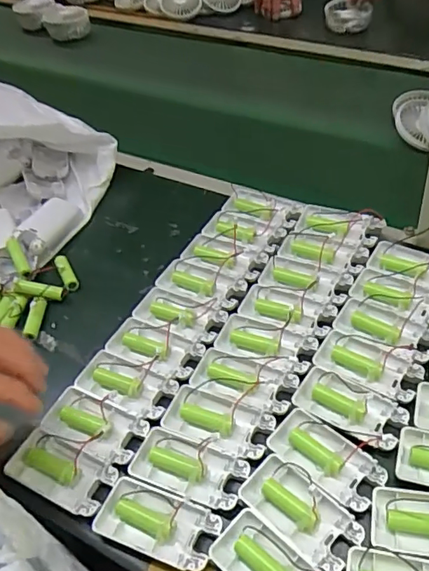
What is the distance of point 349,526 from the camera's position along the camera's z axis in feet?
1.155

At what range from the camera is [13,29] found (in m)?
1.096

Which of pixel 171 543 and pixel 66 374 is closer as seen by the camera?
pixel 171 543

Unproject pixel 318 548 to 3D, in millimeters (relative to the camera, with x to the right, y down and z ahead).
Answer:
(78, 197, 355)

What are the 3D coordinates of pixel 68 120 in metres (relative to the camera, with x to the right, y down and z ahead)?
(-0.176, -0.202, 0.661)

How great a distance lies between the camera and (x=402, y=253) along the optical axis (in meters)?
0.528

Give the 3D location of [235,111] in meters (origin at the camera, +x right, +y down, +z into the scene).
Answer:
(0.038, -0.280, 0.837)

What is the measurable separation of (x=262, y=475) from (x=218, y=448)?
1.67 inches

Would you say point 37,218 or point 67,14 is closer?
point 37,218

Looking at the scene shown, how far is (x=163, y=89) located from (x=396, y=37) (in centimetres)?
51.0

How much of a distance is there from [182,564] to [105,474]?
9.9 cm

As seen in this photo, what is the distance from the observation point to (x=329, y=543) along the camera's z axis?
0.356m

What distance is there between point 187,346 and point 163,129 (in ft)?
1.793

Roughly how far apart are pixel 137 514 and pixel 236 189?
0.404 metres

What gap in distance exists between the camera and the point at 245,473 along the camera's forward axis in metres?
0.398

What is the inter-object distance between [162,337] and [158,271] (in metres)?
0.100

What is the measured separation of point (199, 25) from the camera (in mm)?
1040

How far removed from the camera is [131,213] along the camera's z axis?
65.4 centimetres

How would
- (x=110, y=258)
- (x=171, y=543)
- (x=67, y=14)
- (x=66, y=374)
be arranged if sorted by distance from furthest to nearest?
1. (x=67, y=14)
2. (x=110, y=258)
3. (x=66, y=374)
4. (x=171, y=543)

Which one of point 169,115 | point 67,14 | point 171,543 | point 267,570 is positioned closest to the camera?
point 267,570

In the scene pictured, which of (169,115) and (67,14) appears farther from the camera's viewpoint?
(67,14)

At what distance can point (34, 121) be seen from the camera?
2.039ft

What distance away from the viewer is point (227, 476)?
40.5 centimetres
